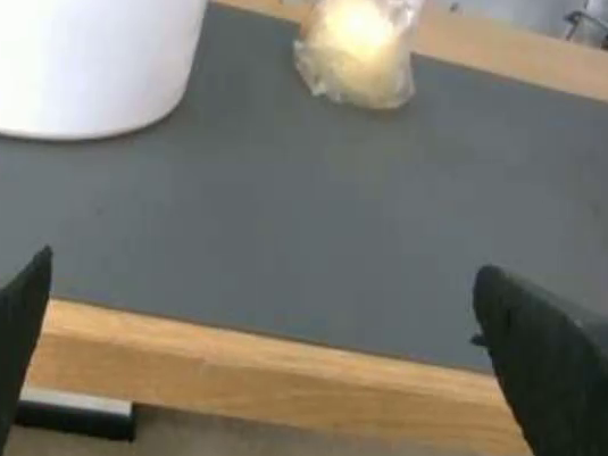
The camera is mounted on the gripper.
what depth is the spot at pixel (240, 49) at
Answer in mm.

464 millimeters.

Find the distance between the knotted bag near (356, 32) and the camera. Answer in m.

Estimated at 0.41 meters.

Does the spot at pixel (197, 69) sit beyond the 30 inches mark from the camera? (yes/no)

No

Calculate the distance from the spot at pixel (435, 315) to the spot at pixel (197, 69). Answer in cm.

~23 centimeters

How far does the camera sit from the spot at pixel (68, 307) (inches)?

8 inches from the camera.

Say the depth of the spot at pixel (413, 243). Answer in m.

Depth: 0.31 meters.

